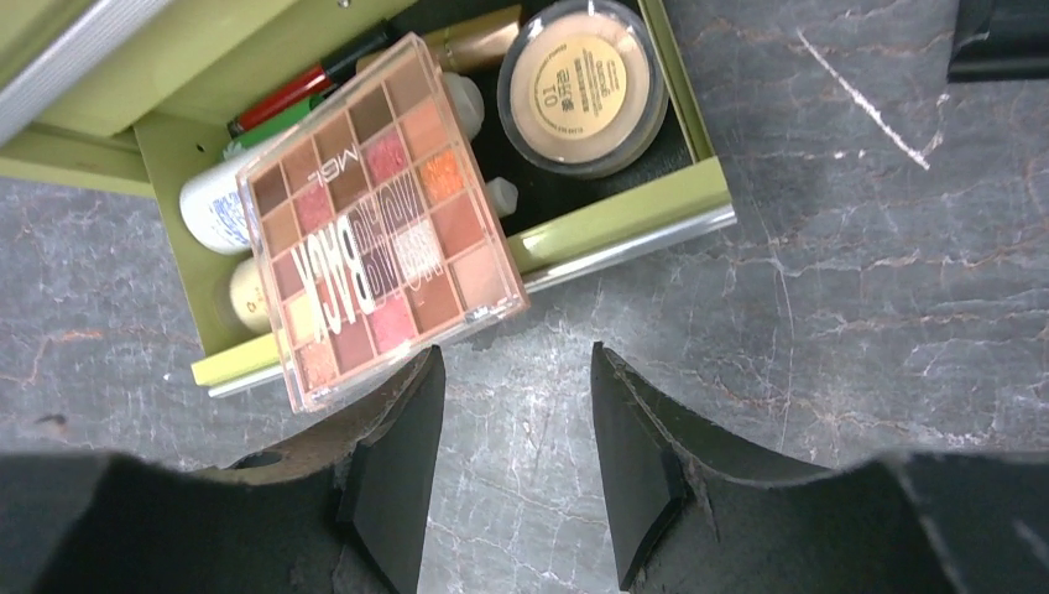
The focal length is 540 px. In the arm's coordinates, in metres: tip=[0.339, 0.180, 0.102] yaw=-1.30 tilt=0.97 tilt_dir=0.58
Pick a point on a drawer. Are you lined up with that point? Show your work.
Drawer: pixel (664, 203)
Spot straight below the gripper: (605, 340)
Offset right in the picture ≈ 0.037 m
Offset up in the picture ≈ 0.045 m
Picture right, in the arm's axes = (cos(yaw), sin(yaw)) = (cos(-1.30), sin(-1.30)) = (0.267, -0.964)
Picture up, in the arm's axes = (-sin(yaw), cos(yaw)) = (0.964, 0.267)
Move = offset right × picture right + offset up × picture up = 0.037 × (0.267, -0.964) + 0.045 × (0.964, 0.267) = (0.053, -0.024) m
New position = tip + move = (0.339, 0.180) + (0.053, -0.024) = (0.392, 0.156) m
Length of the move = √(0.053² + (-0.024)²) = 0.058 m
Lined up (within 0.02 m)? 0.058 ≥ 0.02, so no
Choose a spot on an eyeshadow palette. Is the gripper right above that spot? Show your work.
Eyeshadow palette: pixel (387, 269)
Spot straight below the gripper: (605, 340)
Offset right in the picture ≈ -0.057 m
Offset up in the picture ≈ 0.028 m
Picture right, in the arm's axes = (cos(yaw), sin(yaw)) = (cos(-1.30), sin(-1.30)) = (0.267, -0.964)
Picture up, in the arm's axes = (-sin(yaw), cos(yaw)) = (0.964, 0.267)
Move = offset right × picture right + offset up × picture up = -0.057 × (0.267, -0.964) + 0.028 × (0.964, 0.267) = (0.012, 0.062) m
New position = tip + move = (0.339, 0.180) + (0.012, 0.062) = (0.351, 0.242) m
Length of the move = √(0.012² + 0.062²) = 0.063 m
Lined up (within 0.02 m)? 0.063 ≥ 0.02, so no
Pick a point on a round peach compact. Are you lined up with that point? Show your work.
Round peach compact: pixel (584, 95)
Spot straight below the gripper: (605, 340)
Offset right in the picture ≈ 0.005 m, after correcting for the viewing angle (in raw pixels, the point is left of the landing spot)
Offset up in the picture ≈ 0.091 m
Picture right, in the arm's axes = (cos(yaw), sin(yaw)) = (cos(-1.30), sin(-1.30)) = (0.267, -0.964)
Picture up, in the arm's axes = (-sin(yaw), cos(yaw)) = (0.964, 0.267)
Move = offset right × picture right + offset up × picture up = 0.005 × (0.267, -0.964) + 0.091 × (0.964, 0.267) = (0.089, 0.019) m
New position = tip + move = (0.339, 0.180) + (0.089, 0.019) = (0.428, 0.199) m
Length of the move = √(0.089² + 0.019²) = 0.091 m
Lined up (within 0.02 m)? 0.091 ≥ 0.02, so no
